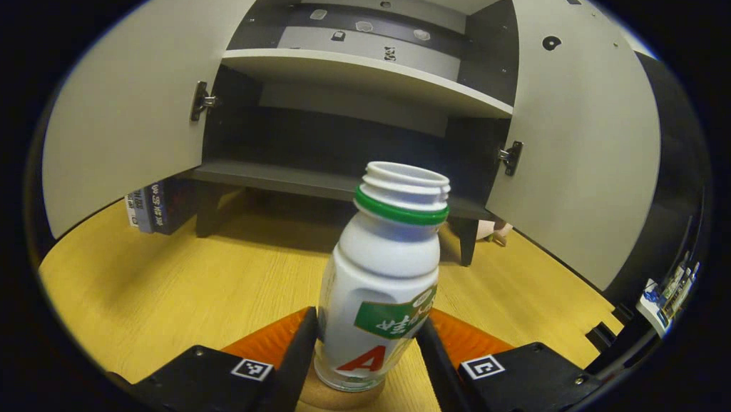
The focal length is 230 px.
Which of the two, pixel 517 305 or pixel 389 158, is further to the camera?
pixel 389 158

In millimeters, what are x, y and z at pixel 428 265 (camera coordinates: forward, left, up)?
(84, -25, -27)

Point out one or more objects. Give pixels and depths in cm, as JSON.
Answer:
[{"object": "cabinet", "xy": [368, 75], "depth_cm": 27.3}, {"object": "white bottle", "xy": [382, 282], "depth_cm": 8.0}, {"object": "dark bottom shelf", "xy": [268, 176], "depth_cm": 27.3}]

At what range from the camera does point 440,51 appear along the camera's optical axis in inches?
17.88

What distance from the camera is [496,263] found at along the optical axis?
429 mm

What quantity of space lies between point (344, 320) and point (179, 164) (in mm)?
262

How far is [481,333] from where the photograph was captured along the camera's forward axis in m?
0.095

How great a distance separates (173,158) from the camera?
7.23 inches

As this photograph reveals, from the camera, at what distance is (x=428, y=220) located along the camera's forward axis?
0.079m

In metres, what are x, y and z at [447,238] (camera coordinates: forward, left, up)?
(0.492, -0.187, -0.083)

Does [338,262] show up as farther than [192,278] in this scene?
No

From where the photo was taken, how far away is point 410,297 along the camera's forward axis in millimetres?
82

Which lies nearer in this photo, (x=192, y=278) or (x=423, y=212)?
(x=423, y=212)

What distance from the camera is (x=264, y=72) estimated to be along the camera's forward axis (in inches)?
11.40

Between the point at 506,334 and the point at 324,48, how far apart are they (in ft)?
2.429

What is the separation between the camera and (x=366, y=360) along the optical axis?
0.097m

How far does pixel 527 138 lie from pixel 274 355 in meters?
0.410

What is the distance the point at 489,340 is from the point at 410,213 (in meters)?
0.090
